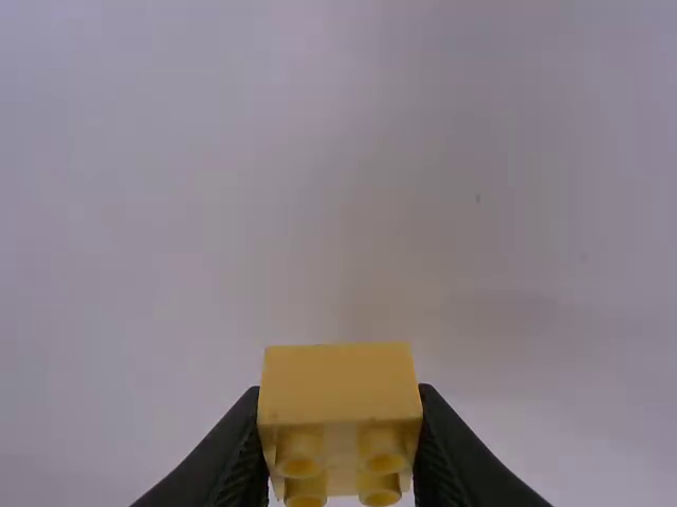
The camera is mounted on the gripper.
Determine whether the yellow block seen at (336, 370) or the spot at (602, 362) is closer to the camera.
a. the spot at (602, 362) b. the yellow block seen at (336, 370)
b
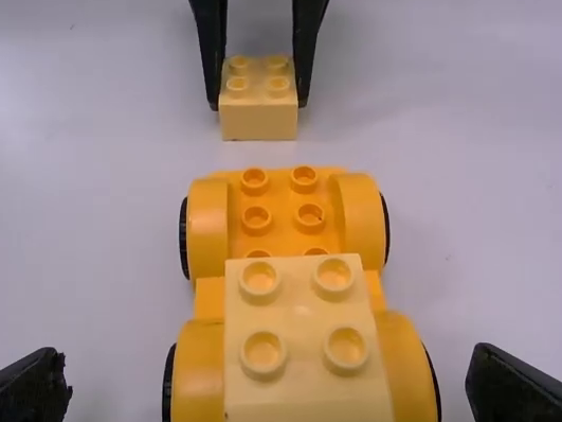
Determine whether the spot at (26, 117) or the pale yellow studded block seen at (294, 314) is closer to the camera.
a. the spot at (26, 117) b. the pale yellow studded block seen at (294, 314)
b
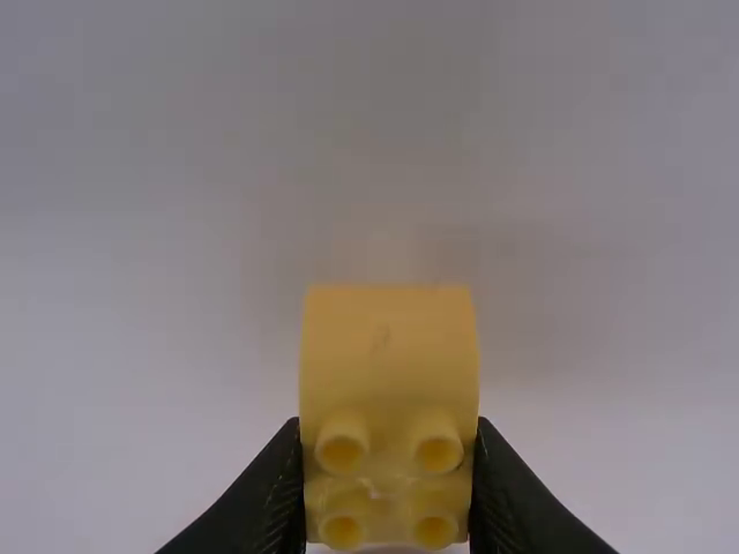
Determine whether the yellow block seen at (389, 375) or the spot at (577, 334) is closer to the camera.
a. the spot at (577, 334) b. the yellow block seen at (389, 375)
b
